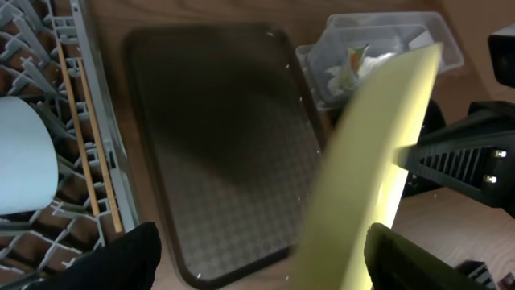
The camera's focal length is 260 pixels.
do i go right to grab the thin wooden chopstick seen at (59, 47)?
no
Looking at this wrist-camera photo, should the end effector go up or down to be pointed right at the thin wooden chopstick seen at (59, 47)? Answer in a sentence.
Seen from the hand camera, aiming at the thin wooden chopstick seen at (59, 47) calls for a shift up.
